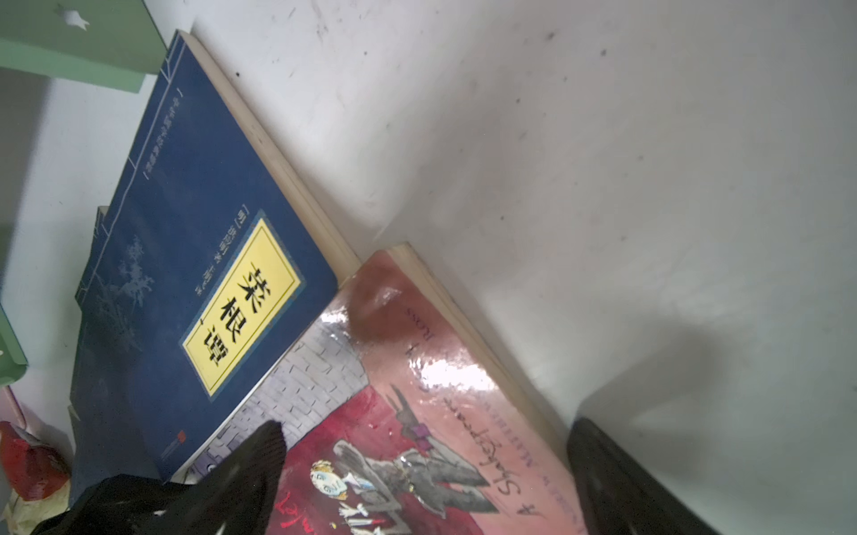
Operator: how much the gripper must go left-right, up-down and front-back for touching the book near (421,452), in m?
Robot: left by 0.003 m, down by 0.021 m, forward by 0.009 m
